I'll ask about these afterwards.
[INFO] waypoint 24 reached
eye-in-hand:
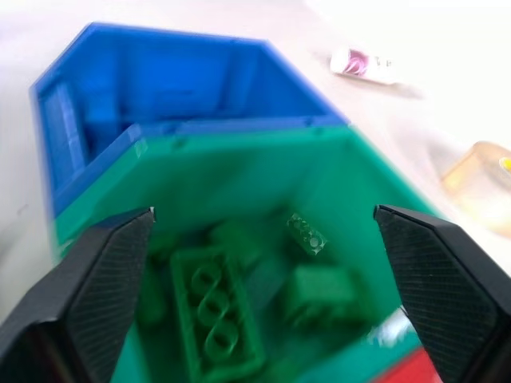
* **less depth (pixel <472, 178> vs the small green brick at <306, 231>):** The small green brick at <306, 231>.
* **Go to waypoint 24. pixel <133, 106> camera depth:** 24 cm.
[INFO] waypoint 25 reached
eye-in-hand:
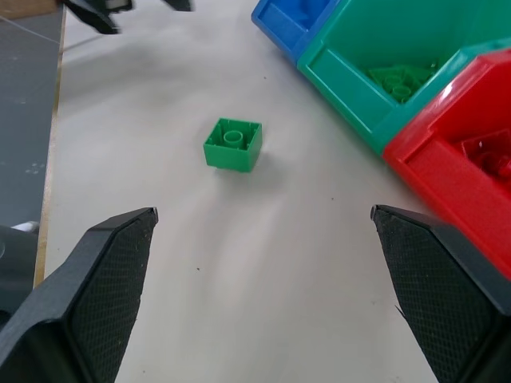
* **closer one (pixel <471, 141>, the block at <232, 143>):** Pixel <471, 141>.
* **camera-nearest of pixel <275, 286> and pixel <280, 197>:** Pixel <275, 286>.
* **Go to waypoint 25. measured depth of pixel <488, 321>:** 6 cm.
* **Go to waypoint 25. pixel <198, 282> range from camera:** 17 cm.
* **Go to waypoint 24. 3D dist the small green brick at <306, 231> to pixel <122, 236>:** 17 cm.
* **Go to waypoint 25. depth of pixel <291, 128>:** 26 cm.
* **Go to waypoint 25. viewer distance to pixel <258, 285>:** 17 cm.
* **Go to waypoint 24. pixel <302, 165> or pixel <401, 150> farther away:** Pixel <401, 150>.
